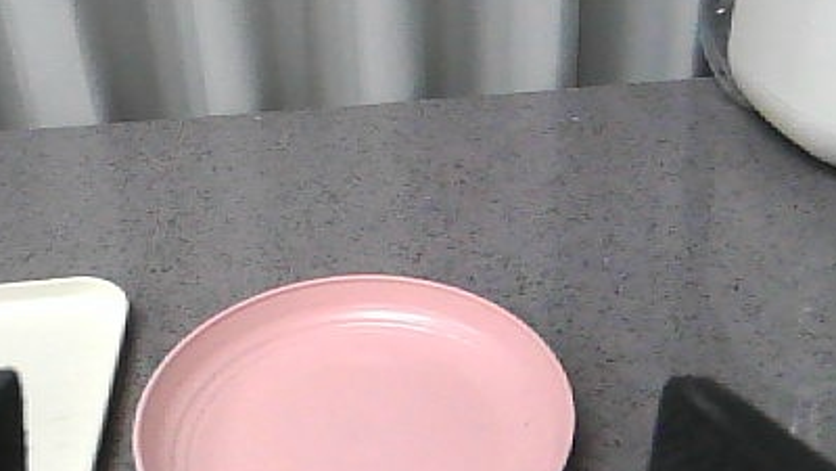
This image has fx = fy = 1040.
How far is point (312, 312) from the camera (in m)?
0.544
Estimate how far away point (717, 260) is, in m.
0.592
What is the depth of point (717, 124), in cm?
73.6
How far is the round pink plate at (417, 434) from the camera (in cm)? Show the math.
Physical size ≈ 19.0 cm
Edges: (134, 434), (571, 434)
Apparent size = 571 - 134 = 437 px
Distance = focal length · physical size / apparent size = 1040 · 19.0 / 437 = 45.2 cm
